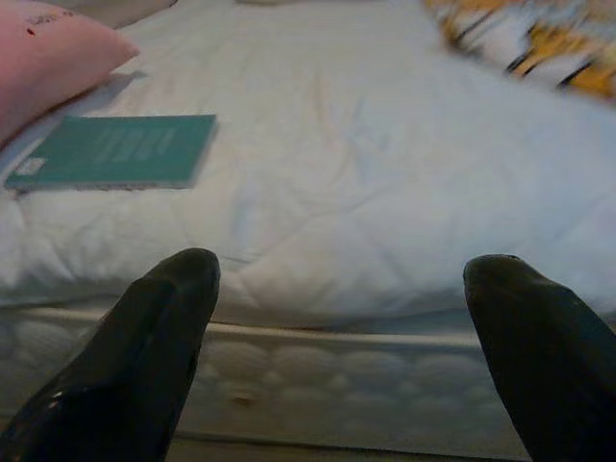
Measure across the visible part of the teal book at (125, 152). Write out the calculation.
True size: about 21.8 cm
Endpoints: (26, 156), (207, 149)
Size in pixels = sqrt((207 - 26)^2 + (156 - 149)^2) = 181 px
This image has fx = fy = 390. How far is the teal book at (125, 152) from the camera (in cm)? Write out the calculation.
Depth = focal length * true size / size in pixels = 390 * 21.8 / 181 = 47.0 cm
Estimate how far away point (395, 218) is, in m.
0.385
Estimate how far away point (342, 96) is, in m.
0.599
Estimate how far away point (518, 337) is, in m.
0.076
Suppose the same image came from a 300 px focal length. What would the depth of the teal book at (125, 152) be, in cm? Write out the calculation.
Depth = focal length * true size / size in pixels = 300 * 21.8 / 181 = 36.1 cm
